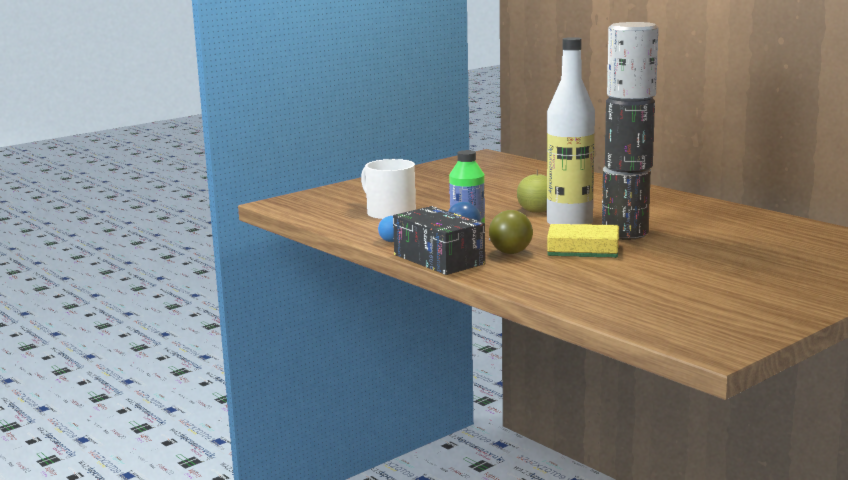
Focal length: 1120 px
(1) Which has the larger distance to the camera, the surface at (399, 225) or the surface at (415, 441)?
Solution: surface at (415, 441)
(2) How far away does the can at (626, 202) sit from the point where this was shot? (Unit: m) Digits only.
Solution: 1.73
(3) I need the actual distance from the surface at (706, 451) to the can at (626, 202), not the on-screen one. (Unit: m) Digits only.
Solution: 0.69
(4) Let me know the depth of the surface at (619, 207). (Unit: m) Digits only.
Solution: 1.74
